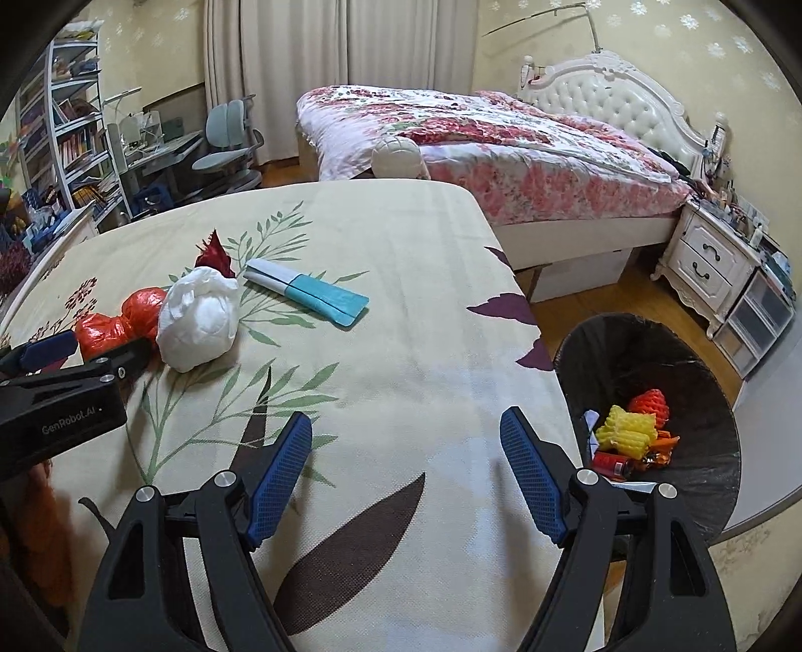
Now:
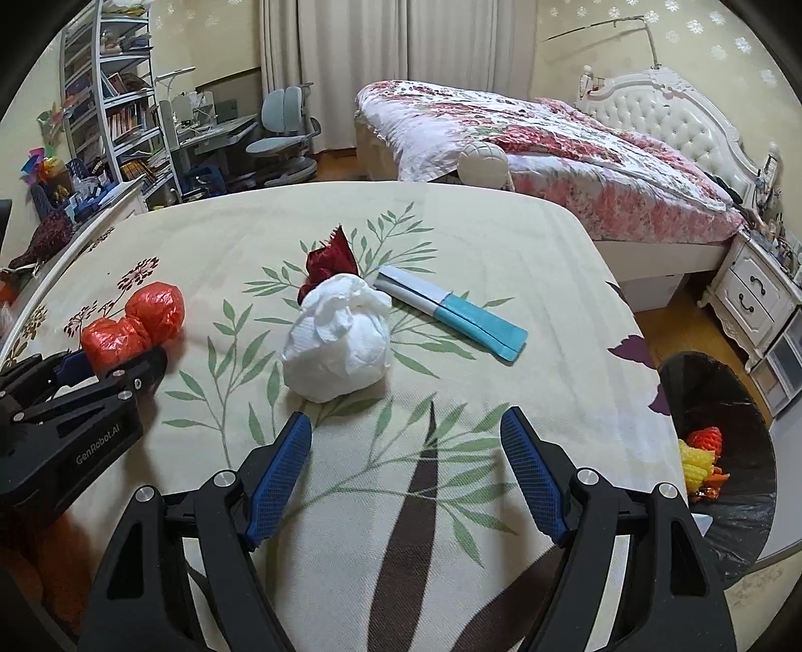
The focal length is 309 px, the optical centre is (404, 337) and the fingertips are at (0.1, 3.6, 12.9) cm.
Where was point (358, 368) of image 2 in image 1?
[202, 338]
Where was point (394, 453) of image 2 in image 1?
[233, 410]
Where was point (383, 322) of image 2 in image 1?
[228, 302]
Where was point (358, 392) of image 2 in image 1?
[213, 362]
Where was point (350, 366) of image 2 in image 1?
[196, 337]
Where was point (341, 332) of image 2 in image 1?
[184, 309]
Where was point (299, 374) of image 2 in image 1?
[166, 349]
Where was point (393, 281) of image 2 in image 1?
[256, 270]
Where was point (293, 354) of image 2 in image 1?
[160, 333]
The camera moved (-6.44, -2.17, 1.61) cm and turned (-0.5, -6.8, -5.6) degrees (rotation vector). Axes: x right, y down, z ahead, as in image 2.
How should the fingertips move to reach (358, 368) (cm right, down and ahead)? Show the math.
Same point in image 1: (202, 338)
Lens distortion: too large to triangulate
Estimated depth ≈ 12.2 cm
Right of the camera = (x - centre x) × depth / focal length = (358 - 404) × 12.2 / 309 = -1.8 cm
Down from the camera = (y - centre y) × depth / focal length = (368 - 337) × 12.2 / 309 = 1.2 cm
From the fingertips = (right, down, depth) - fingertips = (-1.8, 1.2, 12.2) - (0.1, 3.6, 12.9) = (-1.9, -2.4, -0.7) cm
Is that point where the fingertips would close? no
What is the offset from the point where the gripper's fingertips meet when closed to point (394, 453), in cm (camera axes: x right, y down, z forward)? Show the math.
Same point in image 1: (233, 410)
Lens distortion: too large to triangulate
Estimated depth ≈ 12.1 cm
Right of the camera ≈ -0.4 cm
Down from the camera ≈ 4.8 cm
From the fingertips = (right, down, depth) - fingertips = (-0.4, 4.8, 12.1) - (0.1, 3.6, 12.9) = (-0.5, 1.2, -0.8) cm
Is that point where the fingertips would close? yes
